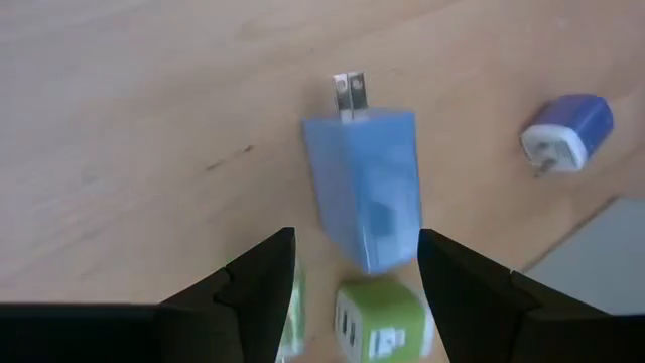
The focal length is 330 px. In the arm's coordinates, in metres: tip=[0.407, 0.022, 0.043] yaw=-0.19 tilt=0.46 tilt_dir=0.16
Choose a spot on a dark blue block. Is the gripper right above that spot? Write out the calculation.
Dark blue block: pixel (566, 129)
Spot straight below the gripper: (302, 206)
Error right in the image ≈ 0.139 m
Error up in the image ≈ 0.036 m
Image right, in the arm's axes = (cos(yaw), sin(yaw)) = (cos(-0.19), sin(-0.19)) = (0.982, -0.189)
Image up, in the arm's axes = (-sin(yaw), cos(yaw)) = (0.189, 0.982)
Move = error right · image right + error up · image up = 0.139 · (0.982, -0.189) + 0.036 · (0.189, 0.982) = (0.143, 0.009) m
New position = tip + move = (0.407, 0.022) + (0.143, 0.009) = (0.550, 0.031) m
Length of the move = √(0.143² + 0.009²) = 0.143 m
Lined up (within 0.02 m)? 0.143 ≥ 0.02, so no
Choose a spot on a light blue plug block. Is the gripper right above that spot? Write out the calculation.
Light blue plug block: pixel (365, 198)
Spot straight below the gripper: (302, 206)
Error right in the image ≈ 0.008 m
Error up in the image ≈ 0.013 m
Image right, in the arm's axes = (cos(yaw), sin(yaw)) = (cos(-0.19), sin(-0.19)) = (0.982, -0.189)
Image up, in the arm's axes = (-sin(yaw), cos(yaw)) = (0.189, 0.982)
Move = error right · image right + error up · image up = 0.008 · (0.982, -0.189) + 0.013 · (0.189, 0.982) = (0.010, 0.011) m
New position = tip + move = (0.407, 0.022) + (0.010, 0.011) = (0.417, 0.033) m
Length of the move = √(0.010² + 0.011²) = 0.015 m
Lined up (within 0.02 m)? 0.015 < 0.02, so yes
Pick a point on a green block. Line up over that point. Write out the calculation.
Green block: pixel (383, 320)
Spot straight below the gripper: (302, 206)
Error right in the image ≈ 0.032 m
Error up in the image ≈ -0.054 m
Image right, in the arm's axes = (cos(yaw), sin(yaw)) = (cos(-0.19), sin(-0.19)) = (0.982, -0.189)
Image up, in the arm's axes = (-sin(yaw), cos(yaw)) = (0.189, 0.982)
Move = error right · image right + error up · image up = 0.032 · (0.982, -0.189) + (-0.054) · (0.189, 0.982) = (0.021, -0.059) m
New position = tip + move = (0.407, 0.022) + (0.021, -0.059) = (0.428, -0.037) m
Length of the move = √(0.021² + (-0.059)²) = 0.063 m
Already lined up (within 0.02 m)? 0.063 ≥ 0.02, so no
